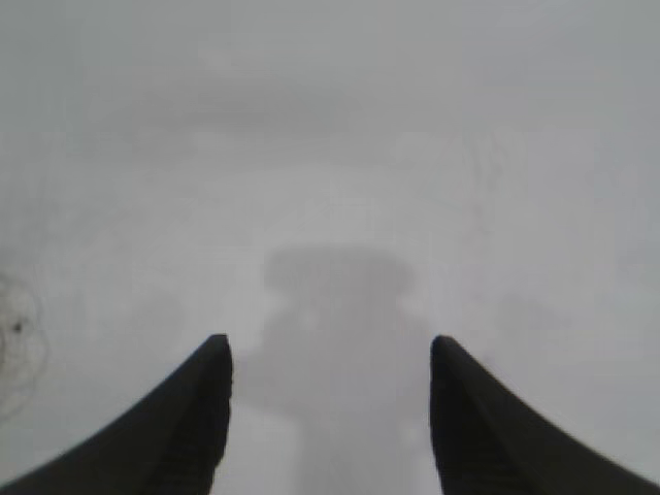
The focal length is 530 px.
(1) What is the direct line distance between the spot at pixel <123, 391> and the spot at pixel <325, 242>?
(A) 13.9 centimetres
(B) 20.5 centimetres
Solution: (A)
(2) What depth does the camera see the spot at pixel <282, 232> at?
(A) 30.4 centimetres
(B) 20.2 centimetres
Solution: (A)
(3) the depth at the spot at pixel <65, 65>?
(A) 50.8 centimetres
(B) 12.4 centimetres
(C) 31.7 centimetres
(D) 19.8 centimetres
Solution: (C)
